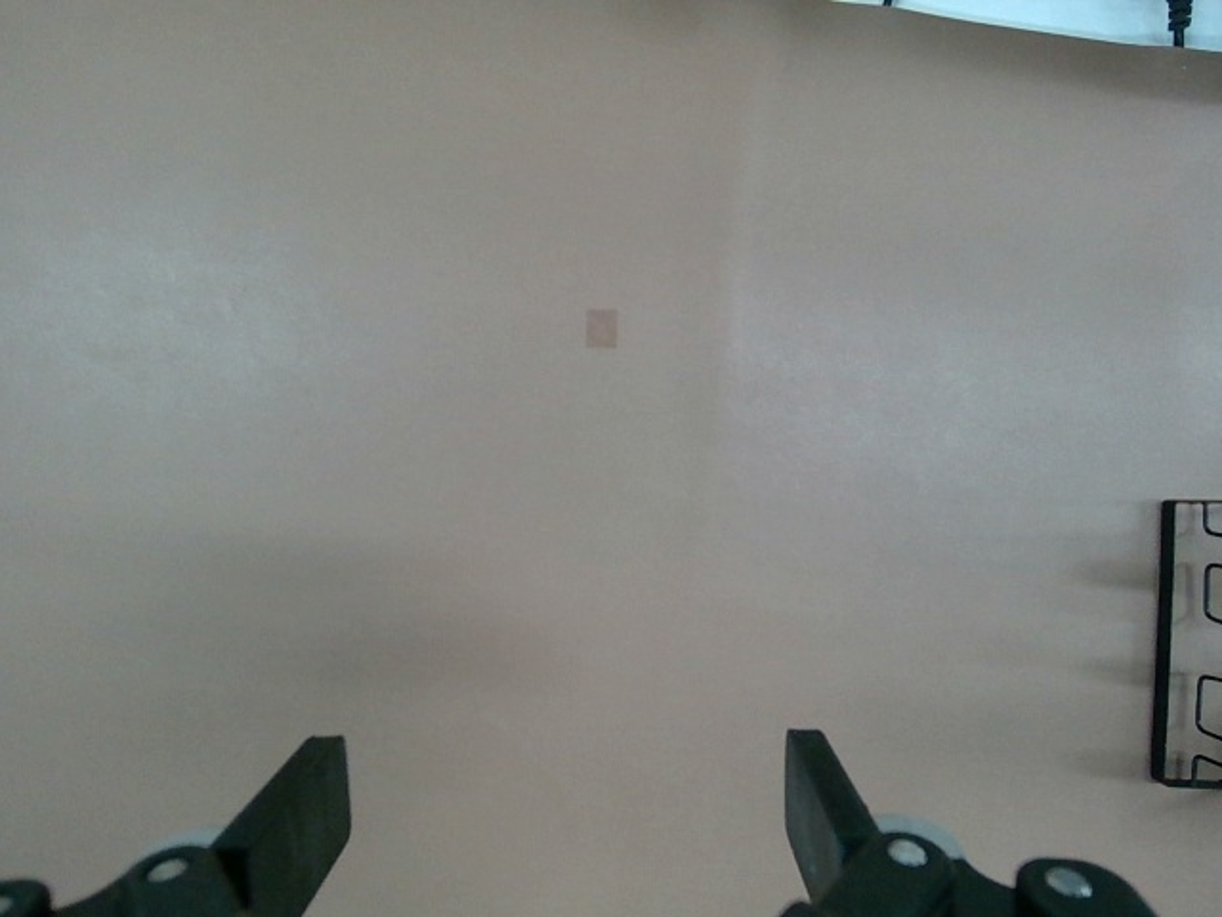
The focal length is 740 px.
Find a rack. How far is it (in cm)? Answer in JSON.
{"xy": [1188, 640], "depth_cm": 58.2}
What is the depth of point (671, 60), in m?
0.58
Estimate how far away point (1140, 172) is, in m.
0.58
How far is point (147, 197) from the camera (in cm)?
57.6
